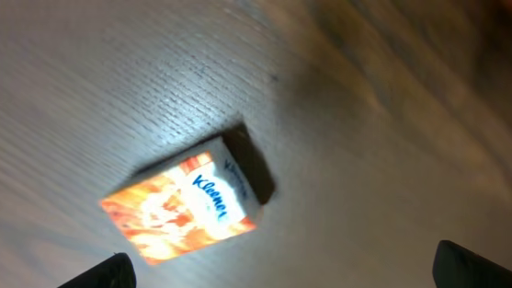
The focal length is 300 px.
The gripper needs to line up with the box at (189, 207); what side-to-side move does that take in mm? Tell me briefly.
For the box at (189, 207): 46mm to the left.
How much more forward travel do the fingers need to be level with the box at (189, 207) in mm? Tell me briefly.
Roughly 61mm.
